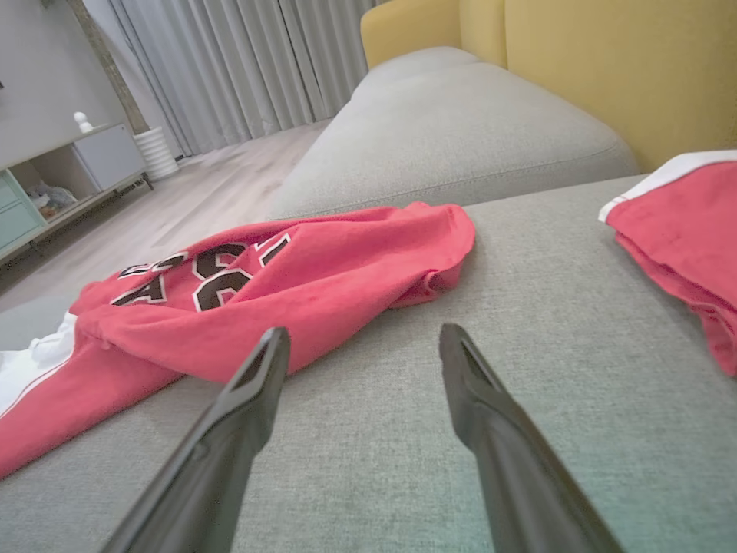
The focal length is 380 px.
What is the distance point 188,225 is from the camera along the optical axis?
1850mm

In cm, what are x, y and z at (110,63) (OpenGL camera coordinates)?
(-186.1, 153.7, -274.3)

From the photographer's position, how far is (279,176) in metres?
2.181

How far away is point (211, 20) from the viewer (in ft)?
10.287

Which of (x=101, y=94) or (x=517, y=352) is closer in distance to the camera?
(x=517, y=352)

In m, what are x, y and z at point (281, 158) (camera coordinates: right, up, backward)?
(-0.576, 0.774, -2.553)

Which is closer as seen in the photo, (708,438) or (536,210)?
(708,438)

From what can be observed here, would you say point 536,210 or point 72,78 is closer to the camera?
point 536,210

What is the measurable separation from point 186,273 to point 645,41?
641 millimetres

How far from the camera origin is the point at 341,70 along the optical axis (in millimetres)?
3266

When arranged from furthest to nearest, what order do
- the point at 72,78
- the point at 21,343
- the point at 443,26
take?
the point at 72,78, the point at 443,26, the point at 21,343

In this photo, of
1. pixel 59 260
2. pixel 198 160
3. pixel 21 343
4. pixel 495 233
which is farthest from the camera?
pixel 198 160

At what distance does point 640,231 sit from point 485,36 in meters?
1.610

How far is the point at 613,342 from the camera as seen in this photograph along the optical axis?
16.9 cm

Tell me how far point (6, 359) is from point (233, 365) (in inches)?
10.79

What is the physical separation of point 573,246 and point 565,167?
31.7cm

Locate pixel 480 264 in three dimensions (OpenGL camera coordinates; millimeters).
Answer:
(72, 7, -247)

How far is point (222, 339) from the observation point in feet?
0.609

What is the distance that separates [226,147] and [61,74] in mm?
1295

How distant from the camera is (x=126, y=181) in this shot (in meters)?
2.517

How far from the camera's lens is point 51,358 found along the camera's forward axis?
0.898 feet

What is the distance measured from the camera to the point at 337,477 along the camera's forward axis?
145 millimetres

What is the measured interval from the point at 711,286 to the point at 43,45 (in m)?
3.577
